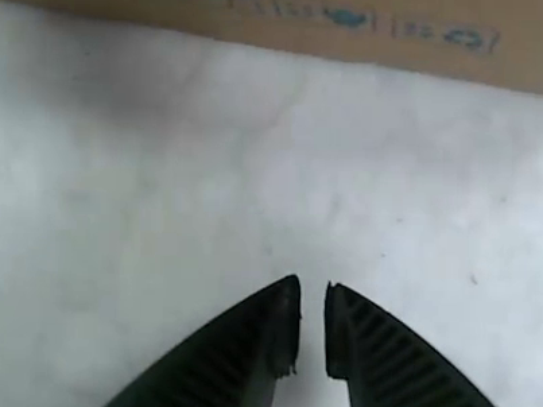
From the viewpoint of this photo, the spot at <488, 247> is 5.4 inches away.
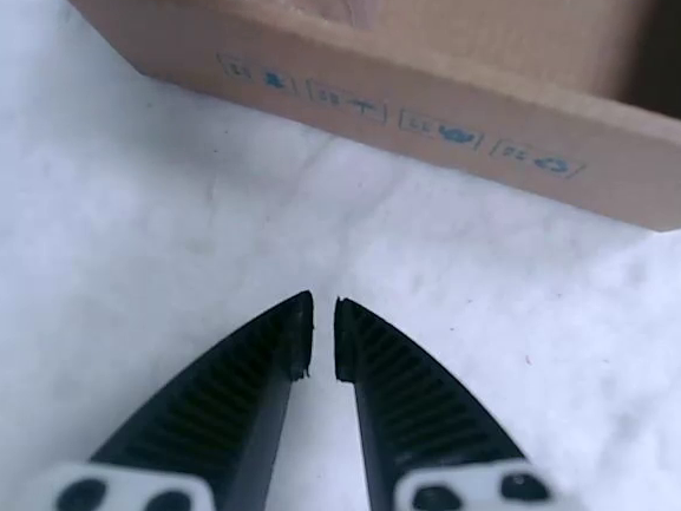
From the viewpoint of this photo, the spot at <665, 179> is 4.4 inches away.
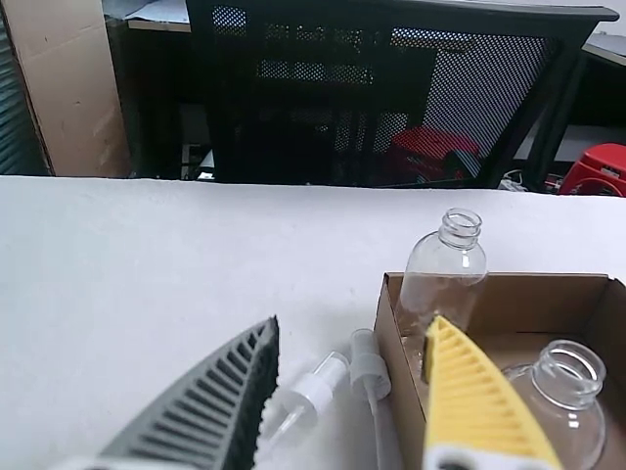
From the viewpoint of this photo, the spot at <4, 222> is 18.8 inches away.
